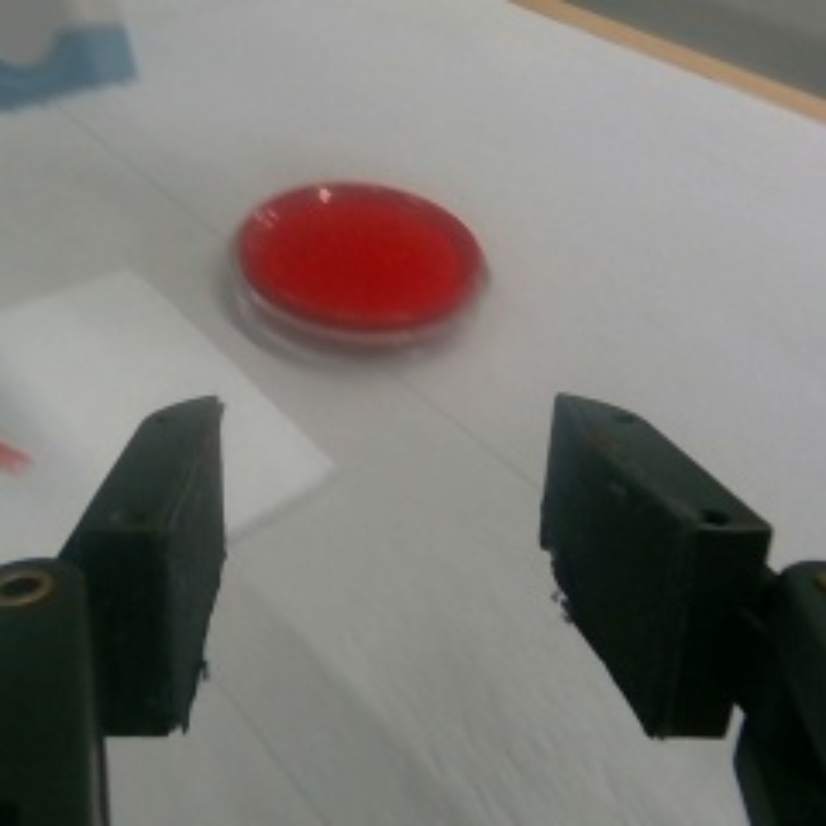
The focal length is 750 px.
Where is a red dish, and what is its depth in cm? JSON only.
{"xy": [359, 259], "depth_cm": 22.7}
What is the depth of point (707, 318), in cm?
24.2
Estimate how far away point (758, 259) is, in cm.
26.9
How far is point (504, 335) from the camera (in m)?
0.229
